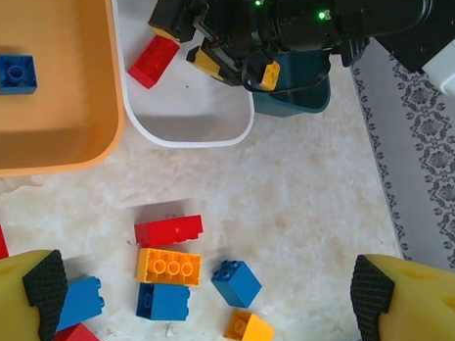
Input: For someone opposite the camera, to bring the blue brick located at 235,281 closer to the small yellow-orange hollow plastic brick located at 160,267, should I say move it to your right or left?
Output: right
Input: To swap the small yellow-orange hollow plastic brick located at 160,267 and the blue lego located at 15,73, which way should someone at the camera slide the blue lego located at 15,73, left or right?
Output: right
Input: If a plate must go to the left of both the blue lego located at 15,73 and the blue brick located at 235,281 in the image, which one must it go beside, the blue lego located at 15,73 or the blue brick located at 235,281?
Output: the blue lego
